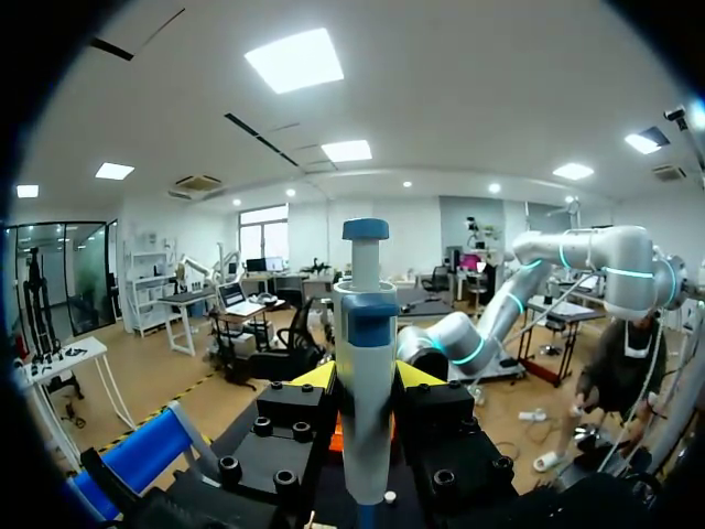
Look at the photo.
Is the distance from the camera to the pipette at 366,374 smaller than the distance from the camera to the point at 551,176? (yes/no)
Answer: Yes
